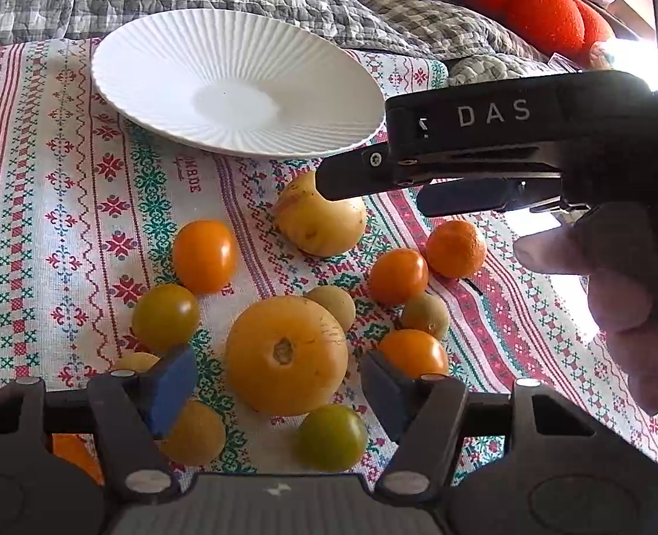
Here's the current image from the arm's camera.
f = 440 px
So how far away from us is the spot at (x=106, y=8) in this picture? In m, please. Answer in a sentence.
The distance from the camera to the spot at (x=106, y=8) is 0.306 m.
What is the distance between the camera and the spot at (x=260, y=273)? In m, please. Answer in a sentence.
The spot at (x=260, y=273) lies at roughly 0.230 m from the camera.
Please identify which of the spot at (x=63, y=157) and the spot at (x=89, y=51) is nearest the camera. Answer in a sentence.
From the camera's viewpoint, the closer of the spot at (x=63, y=157) and the spot at (x=89, y=51) is the spot at (x=63, y=157).
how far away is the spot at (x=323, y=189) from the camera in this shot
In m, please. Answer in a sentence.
The scene depth at the spot at (x=323, y=189) is 0.167 m.
